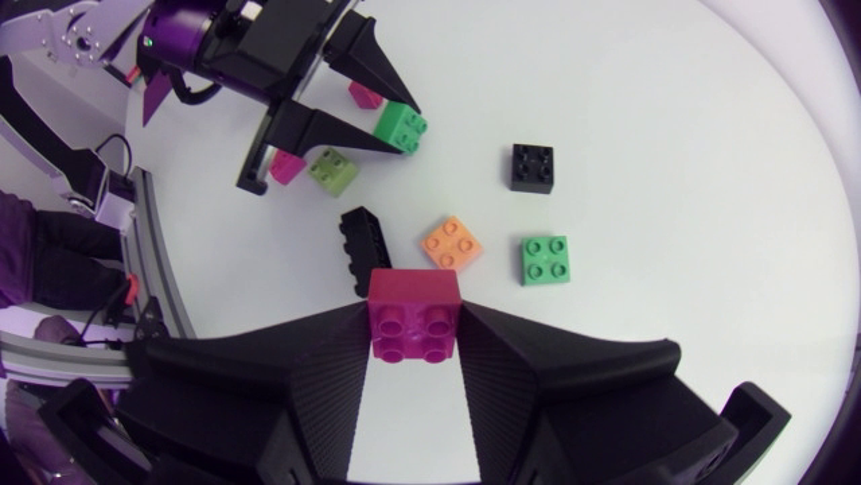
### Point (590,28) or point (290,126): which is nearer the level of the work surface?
Point (590,28)

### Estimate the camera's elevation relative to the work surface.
About 220 mm

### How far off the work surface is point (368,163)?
About 0 mm

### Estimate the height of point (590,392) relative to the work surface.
About 170 mm

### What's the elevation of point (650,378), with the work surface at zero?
About 168 mm

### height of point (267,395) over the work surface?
About 185 mm

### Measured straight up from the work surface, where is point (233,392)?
About 186 mm

